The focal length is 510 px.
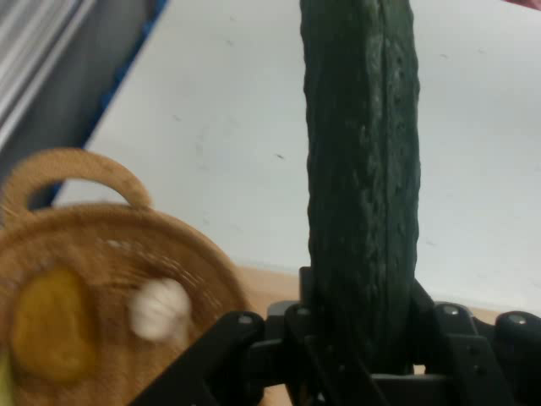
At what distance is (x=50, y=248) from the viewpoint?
1.320ft

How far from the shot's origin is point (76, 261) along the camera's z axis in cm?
41.3

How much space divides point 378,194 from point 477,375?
0.048 m

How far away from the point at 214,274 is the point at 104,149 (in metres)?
0.188

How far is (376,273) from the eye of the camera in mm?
133

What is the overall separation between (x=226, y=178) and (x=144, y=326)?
165 mm

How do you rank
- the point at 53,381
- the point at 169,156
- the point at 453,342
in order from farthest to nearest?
the point at 169,156 > the point at 53,381 > the point at 453,342

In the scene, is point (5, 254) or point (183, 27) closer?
point (5, 254)

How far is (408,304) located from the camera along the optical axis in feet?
0.466

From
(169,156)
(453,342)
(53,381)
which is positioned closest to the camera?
(453,342)

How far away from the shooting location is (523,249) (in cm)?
48.0

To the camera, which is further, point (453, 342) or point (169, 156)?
point (169, 156)

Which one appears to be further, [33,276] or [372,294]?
[33,276]

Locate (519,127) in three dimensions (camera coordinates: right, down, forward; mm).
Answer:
(264, -80, 548)

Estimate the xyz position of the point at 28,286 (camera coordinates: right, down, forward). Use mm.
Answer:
(-181, 63, 386)

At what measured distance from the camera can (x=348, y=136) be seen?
12.9cm

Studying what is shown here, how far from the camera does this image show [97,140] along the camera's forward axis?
50.0 centimetres

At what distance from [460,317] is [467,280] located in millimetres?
363

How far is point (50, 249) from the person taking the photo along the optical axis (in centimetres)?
40.3

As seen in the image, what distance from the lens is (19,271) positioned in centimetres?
40.0

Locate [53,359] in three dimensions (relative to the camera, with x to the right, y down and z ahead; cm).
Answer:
(-15.4, 11.2, 36.7)

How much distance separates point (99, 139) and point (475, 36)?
1.440 ft

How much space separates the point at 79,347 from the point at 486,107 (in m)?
0.464
